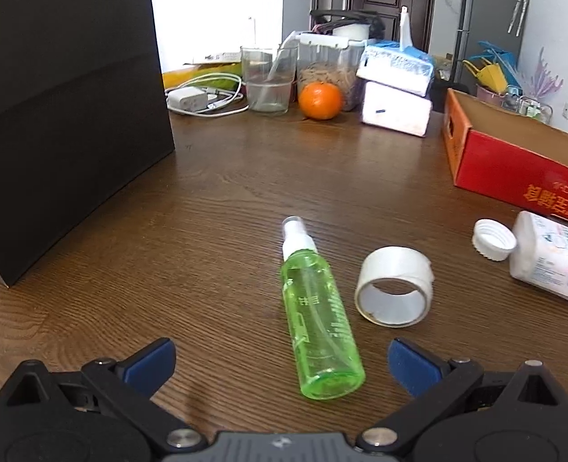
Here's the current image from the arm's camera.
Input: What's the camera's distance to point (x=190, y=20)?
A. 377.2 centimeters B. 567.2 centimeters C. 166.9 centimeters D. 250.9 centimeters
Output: D.
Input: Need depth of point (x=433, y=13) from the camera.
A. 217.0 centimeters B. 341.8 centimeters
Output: B.
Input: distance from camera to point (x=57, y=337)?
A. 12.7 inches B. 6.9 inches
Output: B.
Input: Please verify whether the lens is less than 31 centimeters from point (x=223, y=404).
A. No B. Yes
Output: B.
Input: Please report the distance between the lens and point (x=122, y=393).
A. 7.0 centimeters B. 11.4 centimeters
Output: A.
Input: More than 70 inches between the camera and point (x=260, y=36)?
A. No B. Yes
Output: B.
